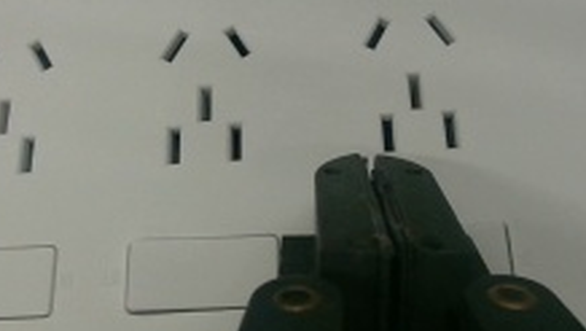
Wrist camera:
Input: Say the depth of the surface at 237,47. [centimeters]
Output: The depth is 13.0 centimeters.
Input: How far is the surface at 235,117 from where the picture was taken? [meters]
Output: Looks like 0.123 meters.
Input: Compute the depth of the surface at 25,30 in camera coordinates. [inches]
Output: Roughly 5.3 inches.
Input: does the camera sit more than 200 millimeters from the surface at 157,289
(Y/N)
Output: N
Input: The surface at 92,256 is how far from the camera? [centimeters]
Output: Somewhere near 11.6 centimeters.
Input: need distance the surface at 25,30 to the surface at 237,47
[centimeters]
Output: About 4.9 centimeters.
